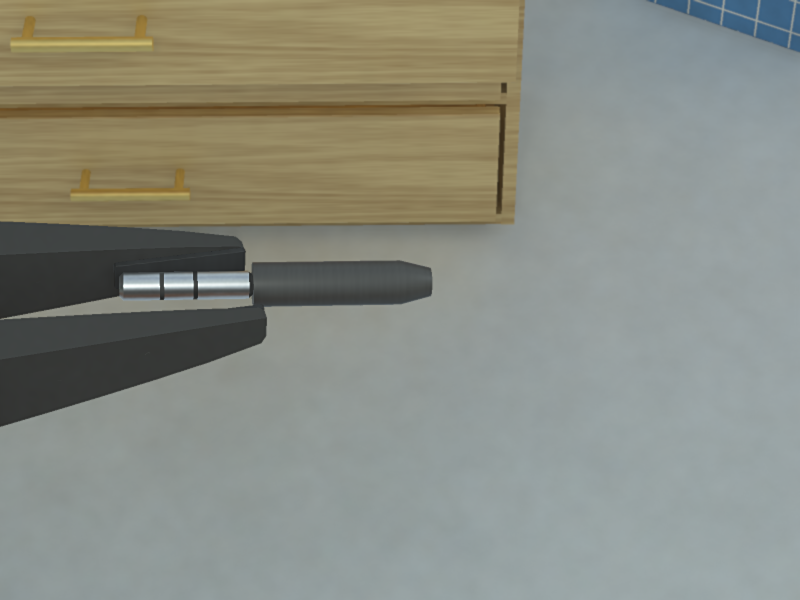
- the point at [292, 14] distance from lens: 158.8 cm
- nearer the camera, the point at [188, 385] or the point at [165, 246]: the point at [165, 246]
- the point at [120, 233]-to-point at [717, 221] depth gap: 145.9 cm
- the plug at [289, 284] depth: 49.0 cm
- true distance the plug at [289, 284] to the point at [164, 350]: 3.4 cm
